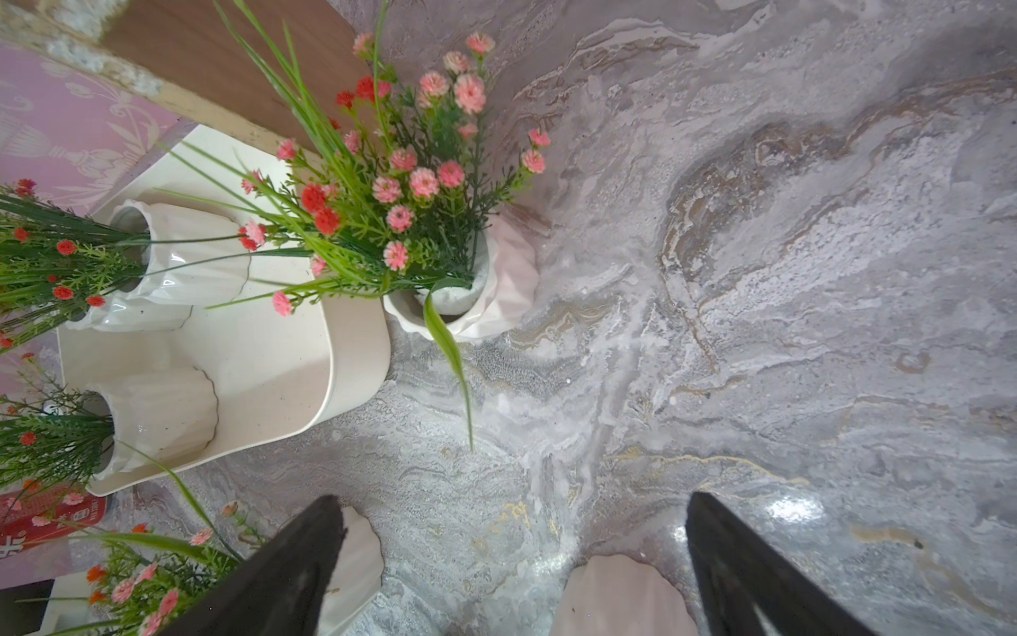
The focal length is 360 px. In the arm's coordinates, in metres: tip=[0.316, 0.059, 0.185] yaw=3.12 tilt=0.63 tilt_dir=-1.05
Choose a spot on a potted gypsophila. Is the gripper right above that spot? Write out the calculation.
Potted gypsophila: at (390, 210)
Where the gripper would land: (596, 403)
Error right in the picture ≈ -0.064 m
Error up in the picture ≈ 0.093 m
Picture right, in the arm's axes = (cos(yaw), sin(yaw)) = (cos(3.12), sin(3.12)) = (-1.000, 0.022)
Picture up, in the arm's axes = (-sin(yaw), cos(yaw)) = (-0.022, -1.000)
Move = error right · picture right + error up · picture up = -0.064 · (-1.000, 0.022) + 0.093 · (-0.022, -1.000) = (0.062, -0.094) m
Goal = tip + move = (0.316, 0.059) + (0.062, -0.094) = (0.378, -0.035) m
Length of the move = √(0.062² + (-0.094)²) = 0.113 m
Lined up (within 0.02 m)? 0.113 ≥ 0.02, so no
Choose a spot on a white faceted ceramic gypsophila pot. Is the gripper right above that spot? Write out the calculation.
White faceted ceramic gypsophila pot: at (499, 297)
Where the gripper would land: (596, 403)
Error right in the picture ≈ -0.047 m
Error up in the picture ≈ 0.067 m
Picture right, in the arm's axes = (cos(yaw), sin(yaw)) = (cos(3.12), sin(3.12)) = (-1.000, 0.022)
Picture up, in the arm's axes = (-sin(yaw), cos(yaw)) = (-0.022, -1.000)
Move = error right · picture right + error up · picture up = -0.047 · (-1.000, 0.022) + 0.067 · (-0.022, -1.000) = (0.046, -0.068) m
Goal = tip + move = (0.316, 0.059) + (0.046, -0.068) = (0.362, -0.009) m
Length of the move = √(0.046² + (-0.068)²) = 0.082 m
Lined up (within 0.02 m)? 0.082 ≥ 0.02, so no
